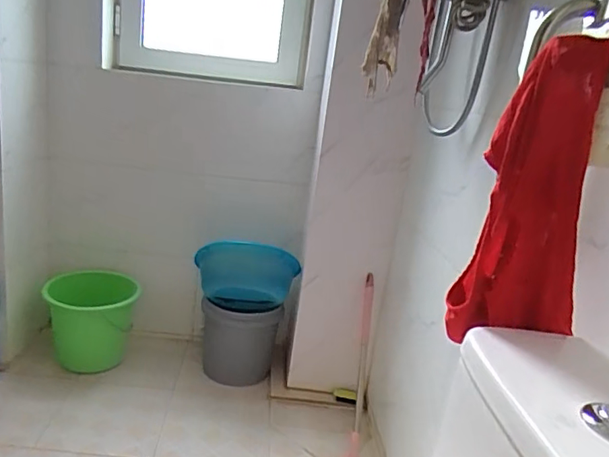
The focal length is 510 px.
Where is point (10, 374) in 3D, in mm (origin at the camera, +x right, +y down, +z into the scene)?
(-953, 474, 1583)

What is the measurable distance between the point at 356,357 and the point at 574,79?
1.205 m

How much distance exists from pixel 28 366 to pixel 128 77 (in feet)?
3.417

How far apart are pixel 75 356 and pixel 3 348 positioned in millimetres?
280

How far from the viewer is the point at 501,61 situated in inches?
35.83

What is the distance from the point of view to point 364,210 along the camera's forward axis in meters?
1.691

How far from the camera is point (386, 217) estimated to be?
1677 mm

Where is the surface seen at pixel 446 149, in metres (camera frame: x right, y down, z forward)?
(0.288, -0.161, 1.066)

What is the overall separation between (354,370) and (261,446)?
366mm

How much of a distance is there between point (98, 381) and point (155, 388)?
19.4 cm

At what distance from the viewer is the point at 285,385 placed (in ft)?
5.458

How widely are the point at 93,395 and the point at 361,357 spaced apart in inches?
33.35

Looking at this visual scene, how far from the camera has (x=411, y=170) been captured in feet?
4.440

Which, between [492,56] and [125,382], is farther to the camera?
[125,382]

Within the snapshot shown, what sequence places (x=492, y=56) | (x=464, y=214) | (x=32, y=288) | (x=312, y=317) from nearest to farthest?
(x=492, y=56) → (x=464, y=214) → (x=312, y=317) → (x=32, y=288)

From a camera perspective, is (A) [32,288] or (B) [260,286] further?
(A) [32,288]

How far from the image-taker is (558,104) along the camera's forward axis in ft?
1.700

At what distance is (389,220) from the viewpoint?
1683 millimetres

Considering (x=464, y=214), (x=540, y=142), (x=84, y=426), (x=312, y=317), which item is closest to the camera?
(x=540, y=142)

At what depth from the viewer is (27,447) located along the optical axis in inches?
50.89

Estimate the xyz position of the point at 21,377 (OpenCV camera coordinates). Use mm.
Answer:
(-917, 483, 1589)

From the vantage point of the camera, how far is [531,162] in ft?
1.732
